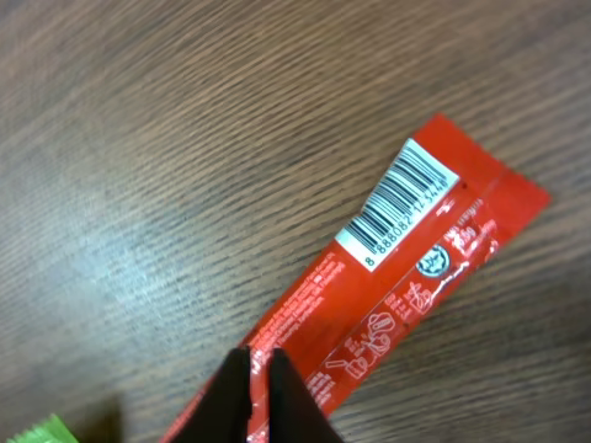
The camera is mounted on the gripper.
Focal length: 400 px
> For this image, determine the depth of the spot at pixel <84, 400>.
5.2 in
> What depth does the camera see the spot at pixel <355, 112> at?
4.5 in
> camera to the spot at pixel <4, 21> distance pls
5.5 in
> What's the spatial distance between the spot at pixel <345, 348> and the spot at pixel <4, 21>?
6.6 in
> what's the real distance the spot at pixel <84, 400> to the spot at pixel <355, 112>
5.1 in
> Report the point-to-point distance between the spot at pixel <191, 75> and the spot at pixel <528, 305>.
4.5 in
